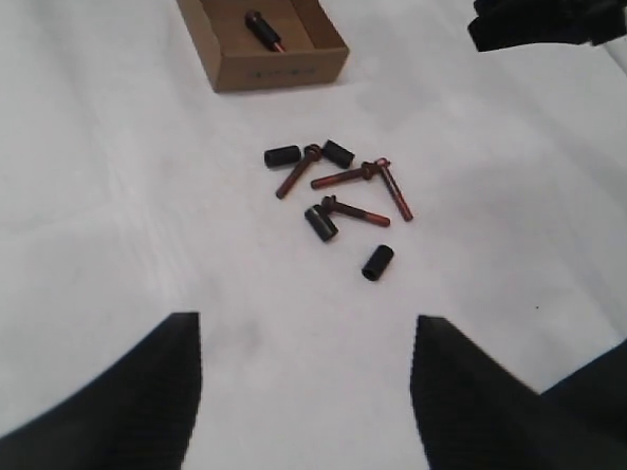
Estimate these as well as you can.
Report the depth value at the sleeves @ <377, 262>. -> 47.8 cm
How much farther into the scene does the point at <465, 298> lie than the point at <97, 219>? -> 8.1 cm
Depth estimate for the point at <290, 205>, please. -> 49.2 cm
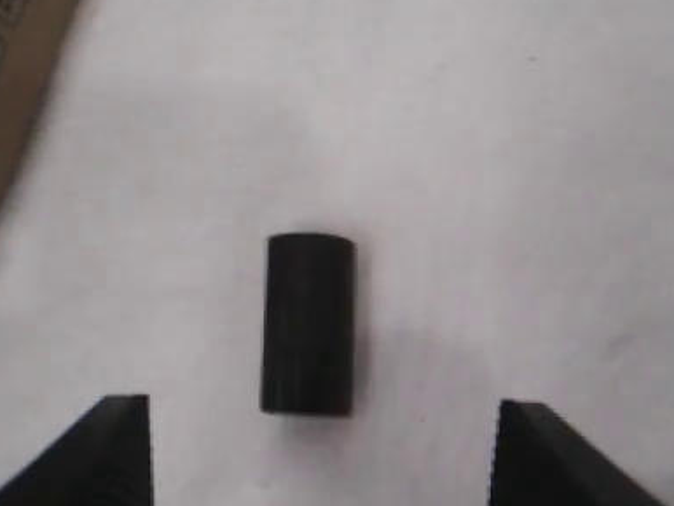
Report the depth value at the short black sleeve @ <311, 327>. -> 15.2 cm
Depth estimate for the point at <430, 173>, please. -> 16.4 cm
